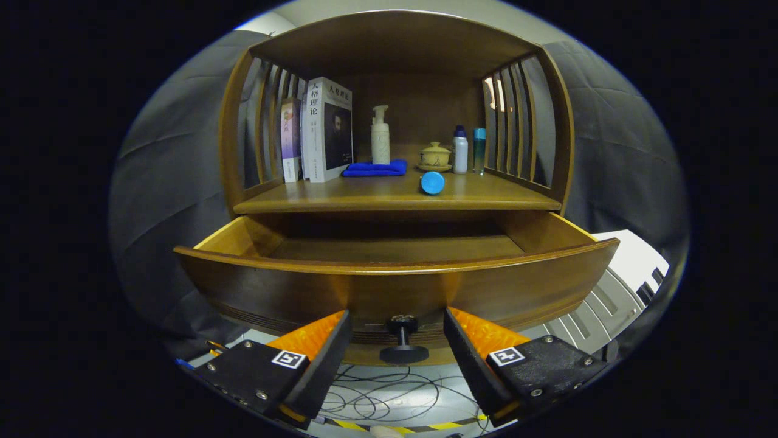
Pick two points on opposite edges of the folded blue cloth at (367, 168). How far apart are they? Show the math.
Real size ≈ 13.3 cm
Edges: (345, 170), (406, 167)
Apparent size = √((406 − 345)² + (170 − 167)²) = 61 px
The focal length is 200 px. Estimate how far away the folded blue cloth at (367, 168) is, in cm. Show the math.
Depth = focal length × real size ÷ apparent size = 200 × 13.3 ÷ 61 = 43.6 cm
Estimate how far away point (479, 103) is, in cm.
44.6
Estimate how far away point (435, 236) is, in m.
0.374
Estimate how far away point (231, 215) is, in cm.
23.9
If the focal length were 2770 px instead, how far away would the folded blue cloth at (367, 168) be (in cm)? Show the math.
Depth = focal length × real size ÷ apparent size = 2770 × 13.3 ÷ 61 = 604.0 cm
